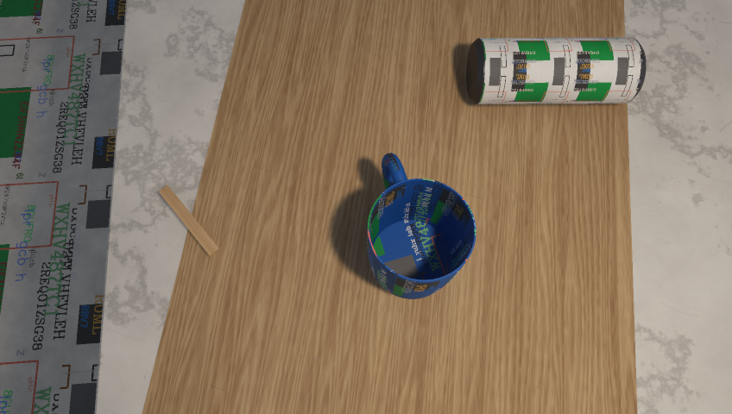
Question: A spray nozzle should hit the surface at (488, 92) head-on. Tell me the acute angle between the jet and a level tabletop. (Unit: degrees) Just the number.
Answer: 18

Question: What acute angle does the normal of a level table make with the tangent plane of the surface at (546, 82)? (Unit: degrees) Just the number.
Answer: 38

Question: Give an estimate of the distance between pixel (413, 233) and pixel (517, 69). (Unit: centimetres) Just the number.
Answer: 15

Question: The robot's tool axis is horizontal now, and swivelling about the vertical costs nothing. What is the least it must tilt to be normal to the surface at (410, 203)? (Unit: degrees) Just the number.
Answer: 3

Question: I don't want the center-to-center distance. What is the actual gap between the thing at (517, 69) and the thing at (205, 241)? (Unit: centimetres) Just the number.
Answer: 23

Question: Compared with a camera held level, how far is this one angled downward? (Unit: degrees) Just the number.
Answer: 69

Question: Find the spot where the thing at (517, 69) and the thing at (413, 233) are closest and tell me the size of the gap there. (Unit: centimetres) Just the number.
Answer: 9

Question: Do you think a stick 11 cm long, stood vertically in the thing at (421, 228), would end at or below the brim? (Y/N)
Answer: N

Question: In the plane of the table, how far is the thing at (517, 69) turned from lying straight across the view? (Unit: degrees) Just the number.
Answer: 1

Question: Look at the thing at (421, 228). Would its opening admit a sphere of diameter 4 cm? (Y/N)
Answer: Y

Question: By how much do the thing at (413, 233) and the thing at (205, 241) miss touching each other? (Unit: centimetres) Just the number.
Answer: 11

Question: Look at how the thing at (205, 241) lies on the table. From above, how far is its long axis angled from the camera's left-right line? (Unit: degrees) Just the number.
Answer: 49

